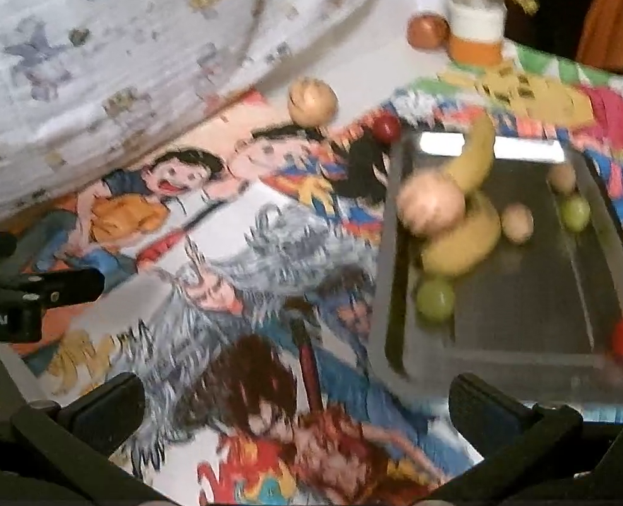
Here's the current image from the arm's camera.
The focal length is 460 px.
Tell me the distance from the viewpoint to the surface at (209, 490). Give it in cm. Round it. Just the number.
22
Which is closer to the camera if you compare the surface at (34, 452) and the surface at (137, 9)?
surface at (34, 452)
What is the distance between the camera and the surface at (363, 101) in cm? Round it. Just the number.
55
